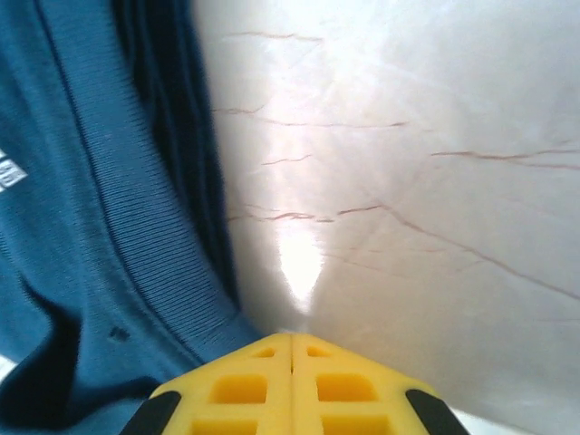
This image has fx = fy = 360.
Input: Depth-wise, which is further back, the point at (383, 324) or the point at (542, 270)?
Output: The point at (383, 324) is the farther one.
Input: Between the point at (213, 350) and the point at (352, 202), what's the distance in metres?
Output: Around 0.052 m, point to point.
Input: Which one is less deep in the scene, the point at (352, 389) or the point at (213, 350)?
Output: It looks like the point at (352, 389) is nearer.
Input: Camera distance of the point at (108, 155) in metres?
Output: The depth is 0.078 m.
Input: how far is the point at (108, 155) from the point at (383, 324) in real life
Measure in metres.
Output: 0.074 m
